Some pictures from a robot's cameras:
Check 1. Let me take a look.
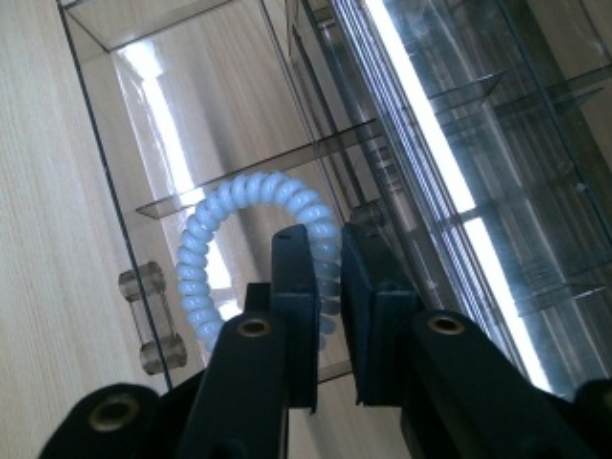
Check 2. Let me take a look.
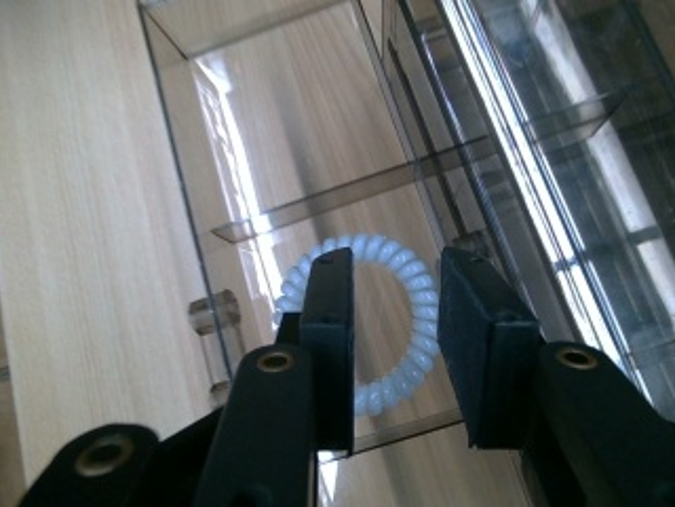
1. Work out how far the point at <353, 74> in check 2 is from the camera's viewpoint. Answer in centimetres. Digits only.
23.6
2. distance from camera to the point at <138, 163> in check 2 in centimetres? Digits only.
24.0
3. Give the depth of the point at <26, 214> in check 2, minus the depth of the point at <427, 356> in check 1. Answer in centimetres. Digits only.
17.8
